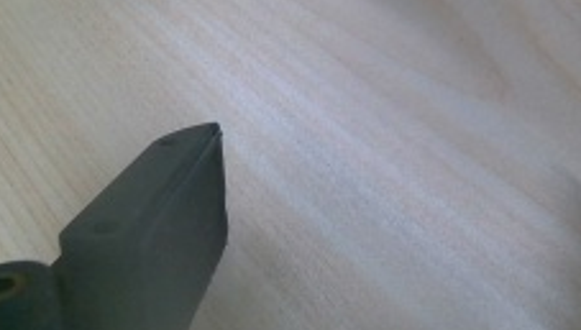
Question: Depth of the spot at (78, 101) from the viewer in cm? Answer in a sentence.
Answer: Along the camera's viewing axis, the spot at (78, 101) is 14.1 cm out.

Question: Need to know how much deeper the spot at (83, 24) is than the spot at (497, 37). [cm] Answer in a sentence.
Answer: Along the optical axis, the spot at (83, 24) is offset behind the spot at (497, 37) by 2.3 cm.

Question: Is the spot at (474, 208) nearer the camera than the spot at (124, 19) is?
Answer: yes

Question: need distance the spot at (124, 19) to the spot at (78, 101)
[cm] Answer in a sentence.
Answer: Between the spot at (124, 19) and the spot at (78, 101), the distance is 2.5 cm.

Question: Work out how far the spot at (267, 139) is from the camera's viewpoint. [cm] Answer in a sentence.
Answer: From the lens, the spot at (267, 139) is about 12.8 cm away.

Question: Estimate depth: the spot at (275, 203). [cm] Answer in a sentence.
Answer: Seen from the camera, the spot at (275, 203) lies at a depth of 12.2 cm.

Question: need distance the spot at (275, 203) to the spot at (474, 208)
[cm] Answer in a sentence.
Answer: Going straight from the spot at (275, 203) to the spot at (474, 208) covers 4.2 cm.

